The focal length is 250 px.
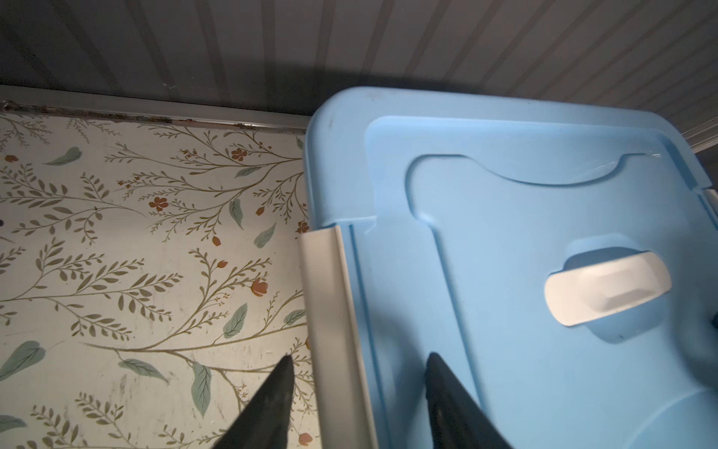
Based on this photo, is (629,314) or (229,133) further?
(229,133)

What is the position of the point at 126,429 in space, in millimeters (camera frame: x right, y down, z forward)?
(-181, 148, 195)

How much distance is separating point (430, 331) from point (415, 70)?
1.036 feet

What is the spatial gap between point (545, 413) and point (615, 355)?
0.056 meters

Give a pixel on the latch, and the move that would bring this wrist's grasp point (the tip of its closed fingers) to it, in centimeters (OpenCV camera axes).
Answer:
[326, 296], offset (-1.2, -2.5, 0.4)

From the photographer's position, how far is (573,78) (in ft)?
1.206

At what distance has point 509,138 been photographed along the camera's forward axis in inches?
6.22

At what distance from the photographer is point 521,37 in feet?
0.983

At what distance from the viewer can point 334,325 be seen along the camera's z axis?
9.5 cm

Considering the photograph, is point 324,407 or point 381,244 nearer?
point 324,407

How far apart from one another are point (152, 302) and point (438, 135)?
10.58 inches

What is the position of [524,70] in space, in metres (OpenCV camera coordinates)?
(0.225, -0.197, 0.343)

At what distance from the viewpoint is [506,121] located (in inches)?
6.13

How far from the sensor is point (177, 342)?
221 mm

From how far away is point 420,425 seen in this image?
92 mm

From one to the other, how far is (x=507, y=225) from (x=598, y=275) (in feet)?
0.190

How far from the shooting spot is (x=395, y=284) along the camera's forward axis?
10.6 cm
